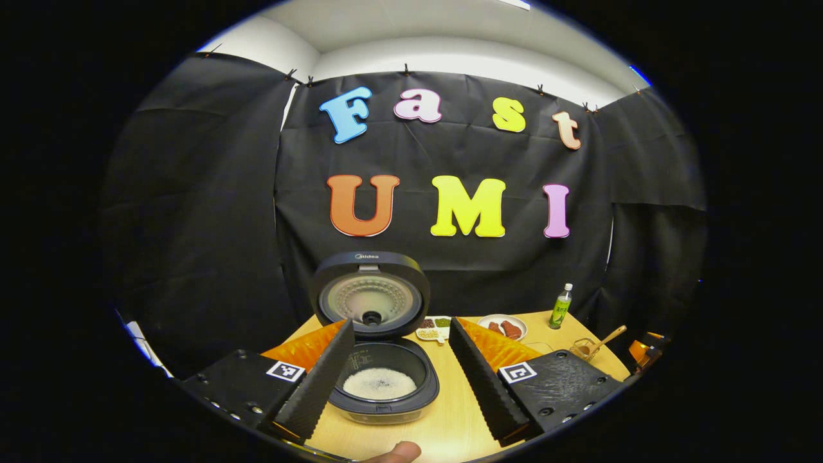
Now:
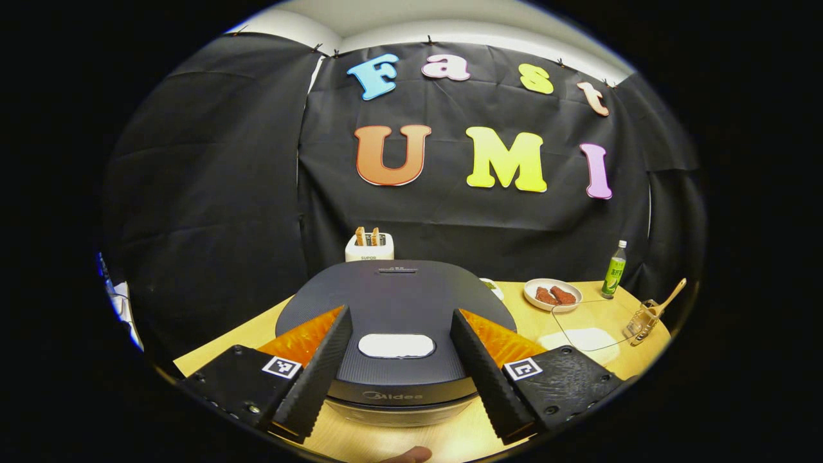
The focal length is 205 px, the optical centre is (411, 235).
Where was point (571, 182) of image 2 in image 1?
[529, 225]
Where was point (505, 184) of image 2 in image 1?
[466, 232]
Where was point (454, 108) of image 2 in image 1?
[422, 156]
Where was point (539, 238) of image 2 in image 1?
[495, 277]
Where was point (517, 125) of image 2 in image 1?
[482, 171]
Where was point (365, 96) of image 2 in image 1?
[337, 139]
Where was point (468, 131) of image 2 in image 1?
[434, 180]
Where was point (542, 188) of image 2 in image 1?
[501, 233]
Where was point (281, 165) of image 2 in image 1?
[260, 213]
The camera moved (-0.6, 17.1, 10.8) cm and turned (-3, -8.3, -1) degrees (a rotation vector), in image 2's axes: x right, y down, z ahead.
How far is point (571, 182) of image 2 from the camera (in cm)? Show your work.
Same point in image 1: (529, 225)
Lens distortion: too large to triangulate
Depth by eye ≈ 65.1 cm
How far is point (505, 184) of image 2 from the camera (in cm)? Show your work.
Same point in image 1: (466, 232)
Lens distortion: too large to triangulate
Depth by eye ≈ 73.0 cm
